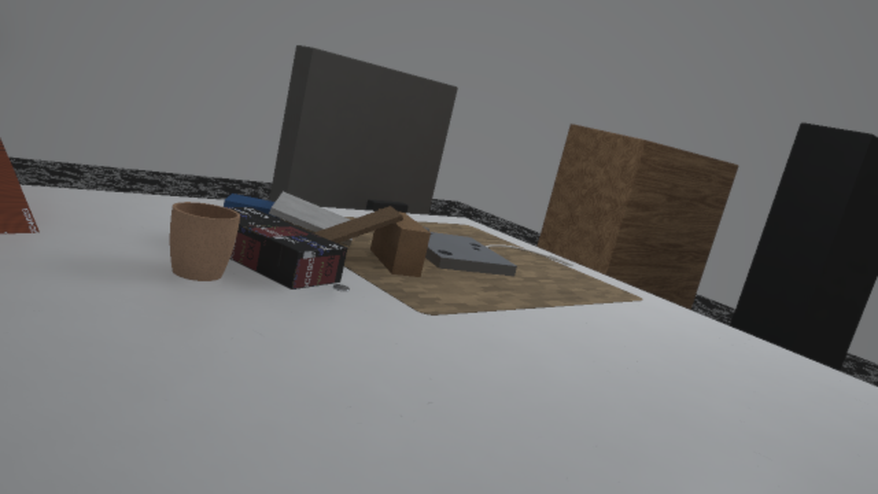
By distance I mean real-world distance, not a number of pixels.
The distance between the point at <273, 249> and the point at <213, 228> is 7.6 centimetres.
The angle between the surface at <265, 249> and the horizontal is 90°.
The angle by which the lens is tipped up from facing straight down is 78°.
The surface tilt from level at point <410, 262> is 90°.
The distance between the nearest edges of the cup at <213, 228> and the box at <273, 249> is 3.0 centimetres.
